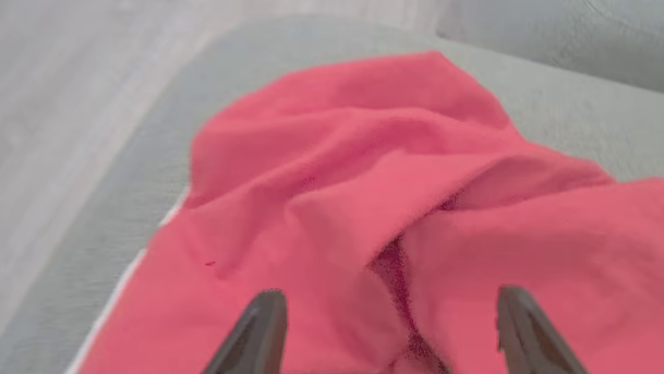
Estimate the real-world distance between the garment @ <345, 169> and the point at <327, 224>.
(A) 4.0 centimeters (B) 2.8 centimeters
B
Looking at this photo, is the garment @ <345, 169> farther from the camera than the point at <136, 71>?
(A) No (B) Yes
A
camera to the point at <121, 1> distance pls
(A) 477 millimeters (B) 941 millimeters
B
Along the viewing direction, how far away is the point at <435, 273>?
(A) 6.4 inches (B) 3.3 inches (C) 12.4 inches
A
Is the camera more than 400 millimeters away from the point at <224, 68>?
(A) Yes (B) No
B
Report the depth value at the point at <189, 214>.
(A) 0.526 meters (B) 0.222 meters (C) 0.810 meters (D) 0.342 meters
B
